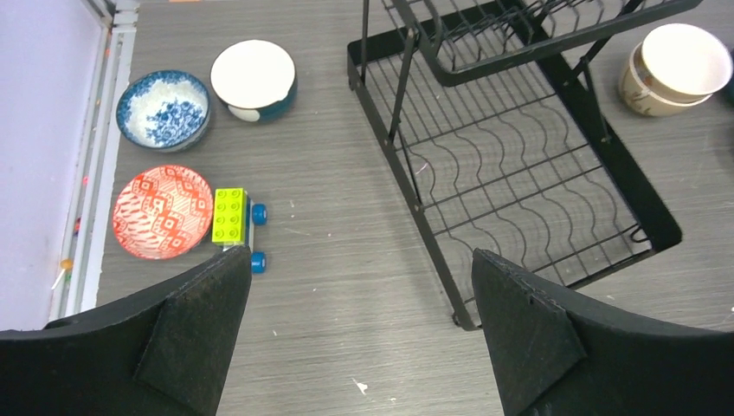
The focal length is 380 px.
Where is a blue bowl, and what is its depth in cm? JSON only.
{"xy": [164, 106], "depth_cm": 52.4}
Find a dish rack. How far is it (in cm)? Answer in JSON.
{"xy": [526, 186], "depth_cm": 51.1}
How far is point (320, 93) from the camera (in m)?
0.562
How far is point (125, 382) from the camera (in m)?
0.072
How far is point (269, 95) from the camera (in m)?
0.487
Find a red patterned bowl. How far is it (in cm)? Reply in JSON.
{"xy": [161, 216], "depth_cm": 44.2}
